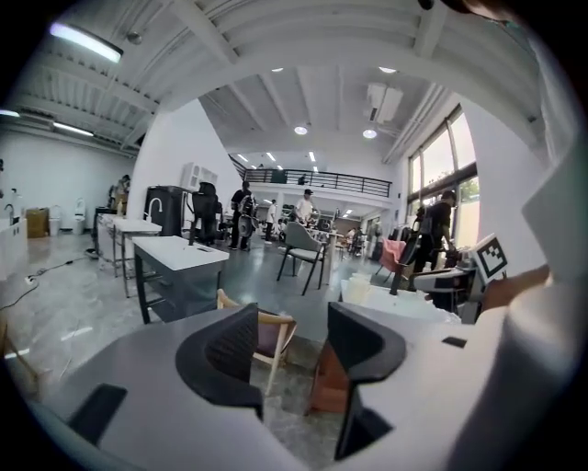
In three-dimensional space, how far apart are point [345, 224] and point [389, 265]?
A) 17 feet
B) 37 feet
A

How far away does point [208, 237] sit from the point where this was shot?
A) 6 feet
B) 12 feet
A

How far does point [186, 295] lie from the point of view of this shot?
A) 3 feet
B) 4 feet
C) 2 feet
C

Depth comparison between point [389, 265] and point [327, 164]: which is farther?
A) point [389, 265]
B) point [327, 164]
B

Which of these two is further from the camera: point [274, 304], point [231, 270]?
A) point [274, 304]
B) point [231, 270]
B

